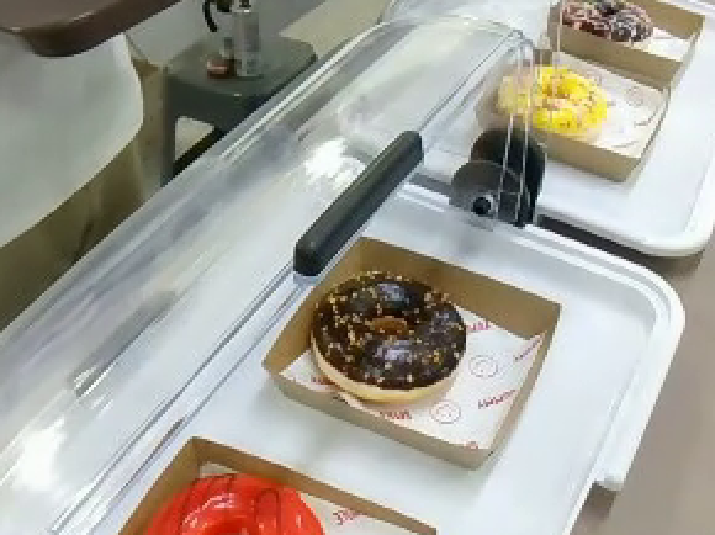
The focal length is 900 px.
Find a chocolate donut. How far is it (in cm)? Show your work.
Location: (385, 331)
Endpoints: (313, 315), (460, 364)
Size in pixels = sqrt((460 - 313)^2 + (364 - 315)^2) = 155 px
True size: about 9.1 cm
Distance = focal length * true size / size in pixels = 900 * 9.1 / 155 = 52.8 cm
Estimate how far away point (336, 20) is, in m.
2.475
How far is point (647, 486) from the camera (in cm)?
49.4
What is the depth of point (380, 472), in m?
0.490
